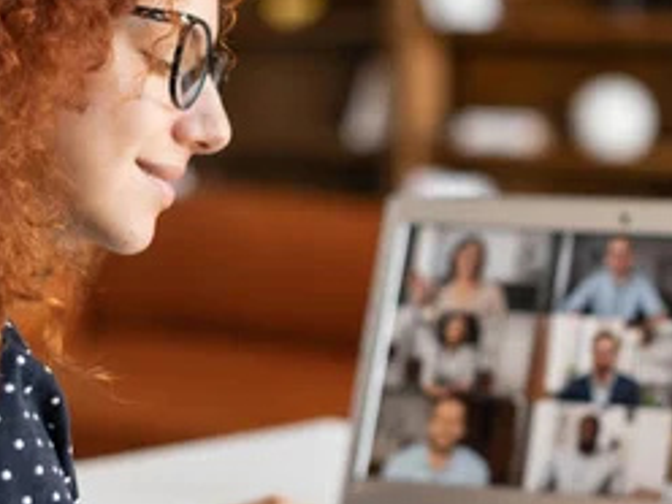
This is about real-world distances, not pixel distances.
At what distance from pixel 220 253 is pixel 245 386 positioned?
0.65 meters

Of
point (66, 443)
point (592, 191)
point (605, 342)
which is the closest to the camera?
point (66, 443)

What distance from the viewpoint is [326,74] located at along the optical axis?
6732mm

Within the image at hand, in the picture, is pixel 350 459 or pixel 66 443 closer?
pixel 66 443

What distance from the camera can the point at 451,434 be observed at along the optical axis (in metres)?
1.75

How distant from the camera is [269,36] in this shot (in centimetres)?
665

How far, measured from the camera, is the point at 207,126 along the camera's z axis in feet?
4.16

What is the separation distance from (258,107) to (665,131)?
146 centimetres

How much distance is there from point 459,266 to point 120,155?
0.64 meters

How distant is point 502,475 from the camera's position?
172cm

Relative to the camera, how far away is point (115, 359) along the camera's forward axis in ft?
16.2

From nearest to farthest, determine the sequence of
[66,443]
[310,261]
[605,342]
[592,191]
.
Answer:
[66,443] → [605,342] → [310,261] → [592,191]

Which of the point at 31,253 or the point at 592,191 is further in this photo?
the point at 592,191

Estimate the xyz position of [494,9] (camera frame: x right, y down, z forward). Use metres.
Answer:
(0.47, -0.71, 6.20)

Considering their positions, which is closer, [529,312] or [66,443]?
[66,443]

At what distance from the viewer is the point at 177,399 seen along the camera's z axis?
4.44 metres

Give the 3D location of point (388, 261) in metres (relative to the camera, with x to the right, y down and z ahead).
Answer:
(0.05, 0.01, 1.81)

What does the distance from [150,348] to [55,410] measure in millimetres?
3974

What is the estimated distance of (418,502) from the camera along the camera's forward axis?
1744mm

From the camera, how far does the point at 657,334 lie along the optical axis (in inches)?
66.3

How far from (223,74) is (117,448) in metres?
3.13

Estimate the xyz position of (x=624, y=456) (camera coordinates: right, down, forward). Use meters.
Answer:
(0.23, 0.16, 1.67)

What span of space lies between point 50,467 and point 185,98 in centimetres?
27
